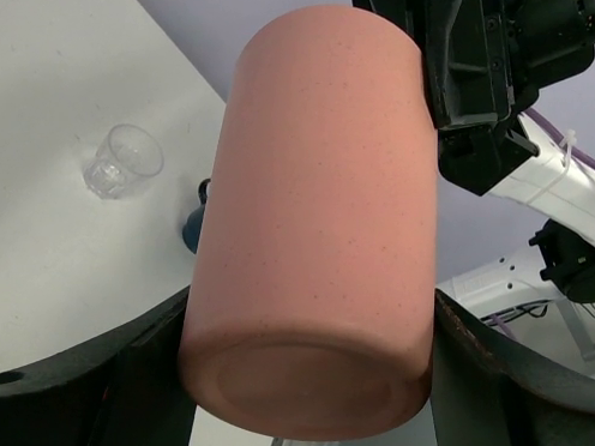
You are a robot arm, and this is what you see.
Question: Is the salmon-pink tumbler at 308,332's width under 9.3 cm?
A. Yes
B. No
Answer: A

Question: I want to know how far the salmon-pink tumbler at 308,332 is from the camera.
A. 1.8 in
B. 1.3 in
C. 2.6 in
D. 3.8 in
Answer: D

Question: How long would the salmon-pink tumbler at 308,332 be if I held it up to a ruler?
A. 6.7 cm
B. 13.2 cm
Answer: B

